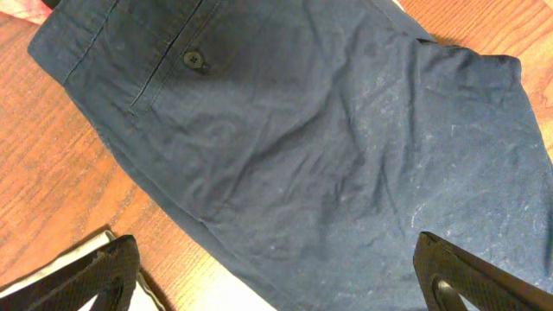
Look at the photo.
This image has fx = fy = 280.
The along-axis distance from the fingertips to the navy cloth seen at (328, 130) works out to 163 mm.
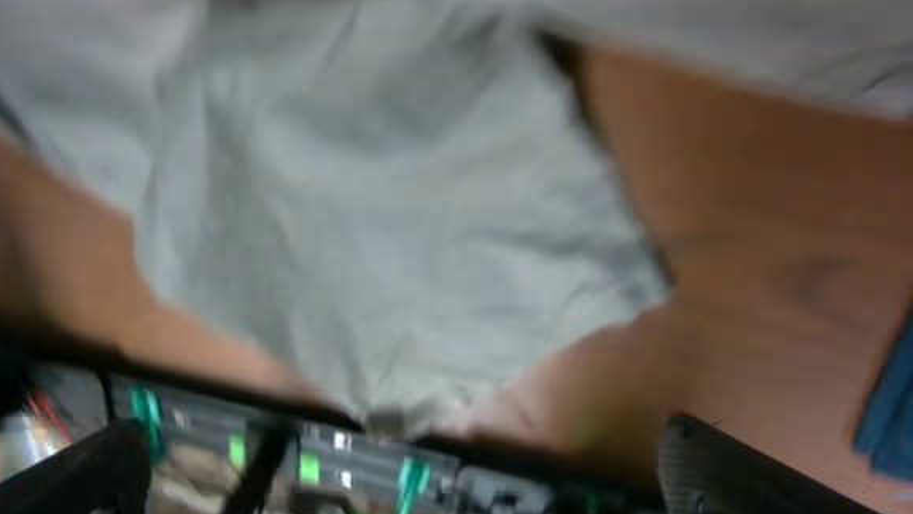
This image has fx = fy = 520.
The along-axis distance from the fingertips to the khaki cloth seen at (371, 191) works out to 262 mm.
